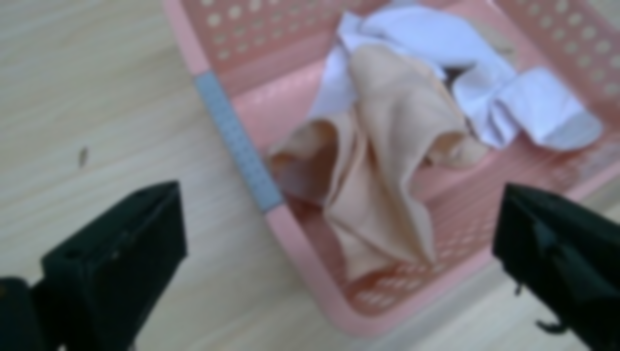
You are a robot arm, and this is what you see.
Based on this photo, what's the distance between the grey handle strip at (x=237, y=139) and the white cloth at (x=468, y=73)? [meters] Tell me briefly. Around 0.171 m, point to point.
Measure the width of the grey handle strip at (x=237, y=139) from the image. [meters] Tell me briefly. Around 0.011 m across.
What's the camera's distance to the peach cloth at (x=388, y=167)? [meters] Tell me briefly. 0.161 m.
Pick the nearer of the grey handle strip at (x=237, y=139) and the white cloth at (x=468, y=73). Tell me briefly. The grey handle strip is closest.
